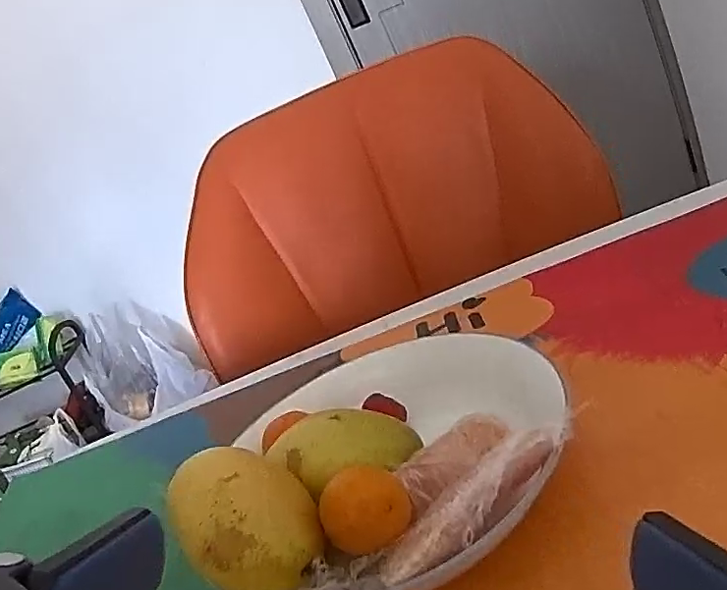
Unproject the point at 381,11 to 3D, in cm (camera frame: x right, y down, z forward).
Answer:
(4.2, -73.4, 179.4)

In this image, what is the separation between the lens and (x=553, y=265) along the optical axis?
0.546 metres

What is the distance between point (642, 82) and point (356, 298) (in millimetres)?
1439

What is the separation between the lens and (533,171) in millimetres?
732

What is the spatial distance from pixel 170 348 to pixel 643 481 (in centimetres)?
181.0

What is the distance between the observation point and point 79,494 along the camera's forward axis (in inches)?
21.40

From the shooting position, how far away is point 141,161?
6.339 feet

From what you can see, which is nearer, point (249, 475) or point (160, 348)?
point (249, 475)

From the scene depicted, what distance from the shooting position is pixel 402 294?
32.67 inches

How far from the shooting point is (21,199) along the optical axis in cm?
195.5

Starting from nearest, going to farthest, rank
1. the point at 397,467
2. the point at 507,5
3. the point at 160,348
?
the point at 397,467
the point at 507,5
the point at 160,348

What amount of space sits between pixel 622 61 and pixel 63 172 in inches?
62.14

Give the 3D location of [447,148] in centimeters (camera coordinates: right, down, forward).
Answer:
(9.0, -15.9, 78.2)

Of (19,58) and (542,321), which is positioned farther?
(19,58)

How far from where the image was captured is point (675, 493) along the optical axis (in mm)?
297

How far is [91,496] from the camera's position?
20.84 inches

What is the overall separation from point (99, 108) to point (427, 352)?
5.626 feet

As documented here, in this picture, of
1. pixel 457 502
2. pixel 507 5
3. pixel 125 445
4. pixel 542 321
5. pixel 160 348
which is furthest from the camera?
pixel 160 348

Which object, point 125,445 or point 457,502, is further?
point 125,445

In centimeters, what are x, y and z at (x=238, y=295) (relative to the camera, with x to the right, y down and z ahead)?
(-13.7, -0.1, 79.7)

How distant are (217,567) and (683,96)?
1.959 m

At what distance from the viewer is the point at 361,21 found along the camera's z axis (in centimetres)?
180.3

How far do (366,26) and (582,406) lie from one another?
161.8 cm
